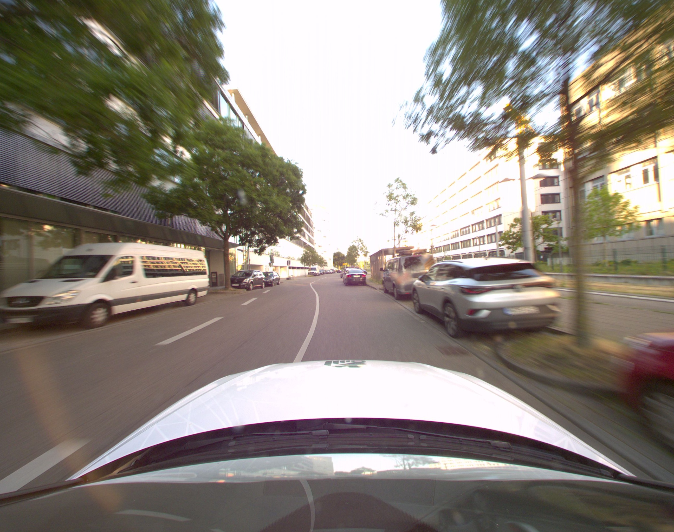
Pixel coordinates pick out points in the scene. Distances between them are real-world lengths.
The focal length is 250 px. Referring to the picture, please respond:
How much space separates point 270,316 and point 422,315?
474 centimetres

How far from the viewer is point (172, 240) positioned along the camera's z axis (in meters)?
17.3

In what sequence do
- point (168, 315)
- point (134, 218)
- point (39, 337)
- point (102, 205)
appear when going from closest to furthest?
1. point (39, 337)
2. point (168, 315)
3. point (102, 205)
4. point (134, 218)

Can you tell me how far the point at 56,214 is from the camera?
32.1 feet

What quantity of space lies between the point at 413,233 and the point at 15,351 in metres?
16.6

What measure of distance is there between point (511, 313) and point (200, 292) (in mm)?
12490

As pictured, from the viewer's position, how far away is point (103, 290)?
23.9ft

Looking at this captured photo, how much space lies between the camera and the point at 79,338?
5.91m

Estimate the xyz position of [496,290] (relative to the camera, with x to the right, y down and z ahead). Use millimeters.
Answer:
(2762, 453, 4507)

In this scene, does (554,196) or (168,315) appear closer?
(168,315)

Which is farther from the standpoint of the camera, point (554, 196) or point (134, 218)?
point (554, 196)

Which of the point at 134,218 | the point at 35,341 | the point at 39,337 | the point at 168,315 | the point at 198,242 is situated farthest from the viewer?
the point at 198,242

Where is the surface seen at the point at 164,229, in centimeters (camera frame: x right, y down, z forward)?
(-1023, -198, 1454)

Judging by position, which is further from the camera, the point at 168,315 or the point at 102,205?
the point at 102,205

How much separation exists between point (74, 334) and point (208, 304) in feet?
18.2

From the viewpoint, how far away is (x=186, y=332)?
6.30 metres

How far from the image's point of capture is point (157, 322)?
777 centimetres

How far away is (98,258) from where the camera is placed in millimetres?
7740

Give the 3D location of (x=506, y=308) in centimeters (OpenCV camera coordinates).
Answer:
(289, 77, 441)

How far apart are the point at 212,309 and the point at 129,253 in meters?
3.27

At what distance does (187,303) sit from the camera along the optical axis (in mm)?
11243

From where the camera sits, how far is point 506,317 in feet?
14.5

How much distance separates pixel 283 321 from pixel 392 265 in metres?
6.14
